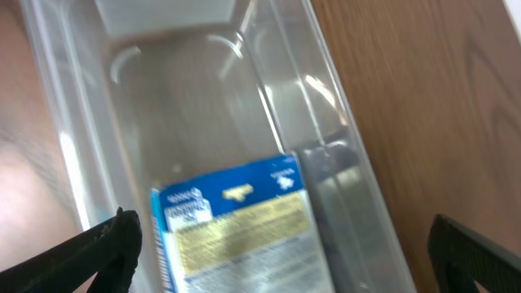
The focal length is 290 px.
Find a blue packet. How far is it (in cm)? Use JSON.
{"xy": [237, 234], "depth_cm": 19.2}
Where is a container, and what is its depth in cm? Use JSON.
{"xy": [187, 68], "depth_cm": 23.3}
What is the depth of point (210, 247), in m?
0.185
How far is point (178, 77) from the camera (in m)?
0.229
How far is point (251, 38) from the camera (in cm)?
25.0
